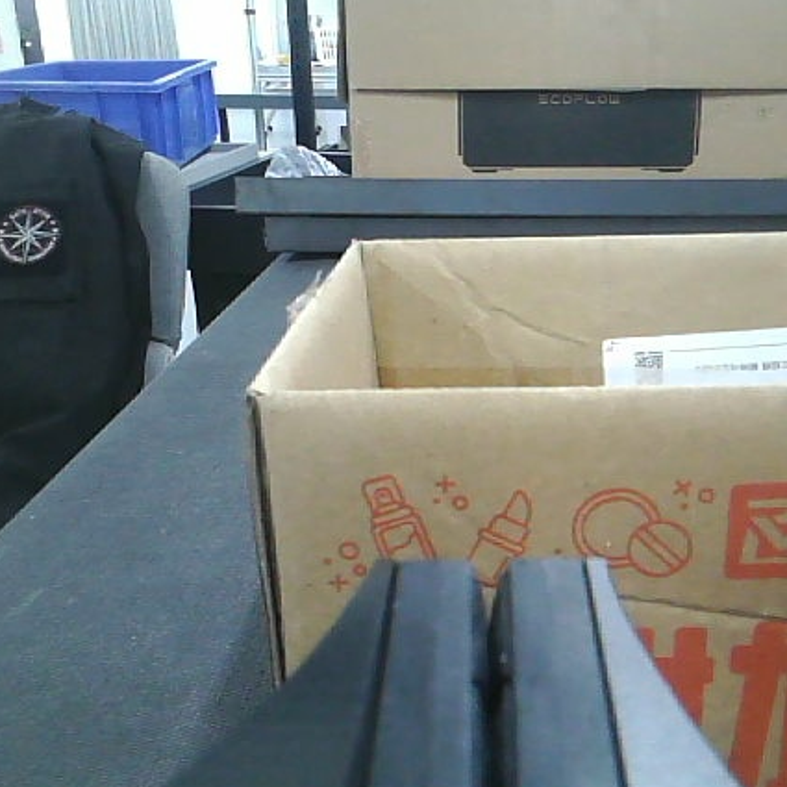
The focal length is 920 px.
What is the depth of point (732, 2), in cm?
87.6
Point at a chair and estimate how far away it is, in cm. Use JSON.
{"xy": [21, 310], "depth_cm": 108.3}
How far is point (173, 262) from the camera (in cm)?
119.2
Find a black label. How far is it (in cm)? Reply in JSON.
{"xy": [580, 132], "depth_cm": 94.9}
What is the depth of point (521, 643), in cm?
8.6
